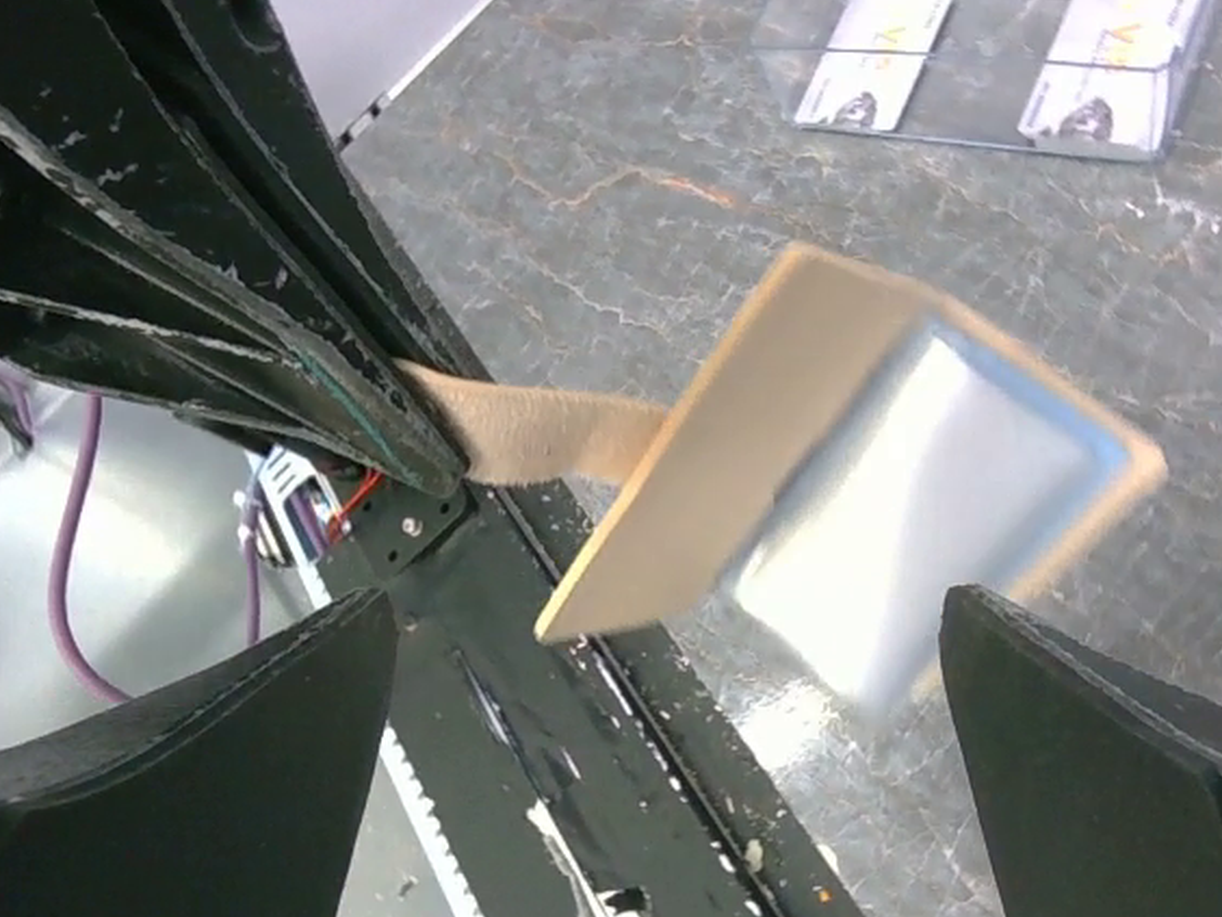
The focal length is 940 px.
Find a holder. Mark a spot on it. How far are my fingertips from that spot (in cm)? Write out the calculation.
Where the fingertips would meet: at (668, 605), depth ≈ 14.9 cm
Holder: at (874, 76), depth ≈ 49.0 cm
Ahead = object depth - fingertip depth = 49.0 - 14.9 = 34.1 cm
Right of the fingertips ≈ 10.6 cm
Down from the fingertips ≈ -23.9 cm
Distance = √(ahead² + right² + down²) = √(34.1² + 10.6² + (-23.9)²) = 43.0 cm
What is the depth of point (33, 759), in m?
0.08
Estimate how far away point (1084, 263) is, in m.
0.42
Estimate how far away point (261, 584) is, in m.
0.57
